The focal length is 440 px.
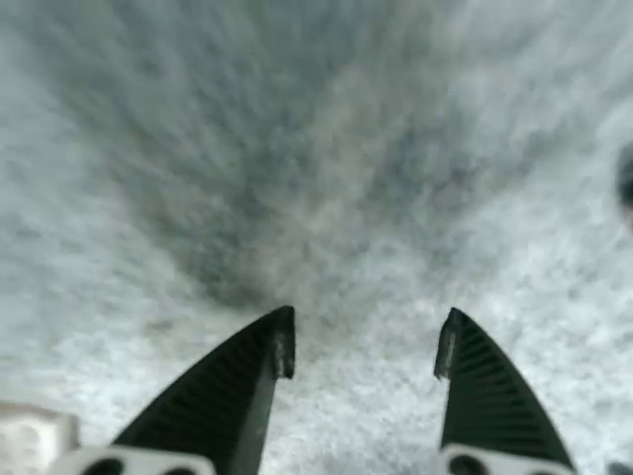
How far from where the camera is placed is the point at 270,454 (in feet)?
0.54

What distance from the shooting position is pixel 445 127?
0.09m

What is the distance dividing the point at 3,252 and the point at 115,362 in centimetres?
4.5

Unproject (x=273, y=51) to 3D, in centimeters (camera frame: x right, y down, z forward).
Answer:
(-1.0, -3.5, 8.4)

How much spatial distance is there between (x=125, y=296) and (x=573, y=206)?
4.55 inches

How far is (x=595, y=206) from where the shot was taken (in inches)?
4.16

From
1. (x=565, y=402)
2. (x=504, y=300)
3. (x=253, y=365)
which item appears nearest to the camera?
(x=253, y=365)

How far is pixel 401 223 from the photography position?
4.24 inches

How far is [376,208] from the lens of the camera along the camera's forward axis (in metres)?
0.10

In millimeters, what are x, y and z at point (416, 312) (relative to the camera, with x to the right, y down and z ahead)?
(25, 21, 125)

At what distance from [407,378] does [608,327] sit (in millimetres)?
60

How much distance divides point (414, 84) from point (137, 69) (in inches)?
2.11

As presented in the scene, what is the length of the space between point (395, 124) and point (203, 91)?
0.04m

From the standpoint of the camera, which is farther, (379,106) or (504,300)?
(504,300)

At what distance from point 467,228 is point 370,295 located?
31 millimetres

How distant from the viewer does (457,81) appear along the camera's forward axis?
8.8 cm

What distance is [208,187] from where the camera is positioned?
0.10 m

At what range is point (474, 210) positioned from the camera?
106 mm

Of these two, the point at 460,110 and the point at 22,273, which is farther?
the point at 22,273

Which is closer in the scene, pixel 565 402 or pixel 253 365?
pixel 253 365

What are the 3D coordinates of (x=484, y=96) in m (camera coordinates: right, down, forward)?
(0.031, -0.028, 0.090)

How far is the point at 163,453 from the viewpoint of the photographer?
0.07 metres

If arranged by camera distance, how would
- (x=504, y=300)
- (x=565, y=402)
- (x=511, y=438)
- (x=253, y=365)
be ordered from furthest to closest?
(x=565, y=402) → (x=504, y=300) → (x=253, y=365) → (x=511, y=438)
